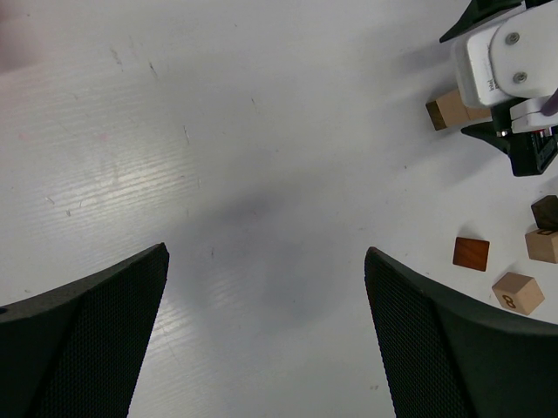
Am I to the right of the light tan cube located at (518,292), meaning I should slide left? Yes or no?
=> no
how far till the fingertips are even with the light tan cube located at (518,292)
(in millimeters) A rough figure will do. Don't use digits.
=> seventy-nine millimetres
